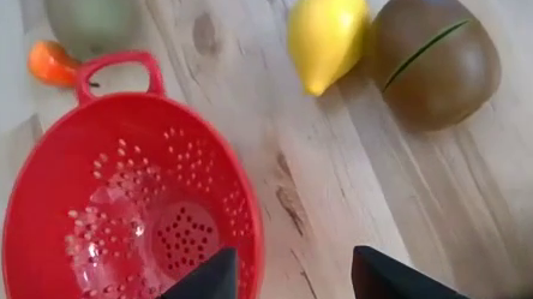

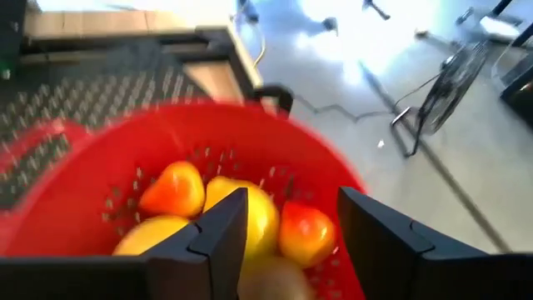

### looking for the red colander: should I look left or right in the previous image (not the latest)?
left

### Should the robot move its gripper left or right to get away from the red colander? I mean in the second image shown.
right

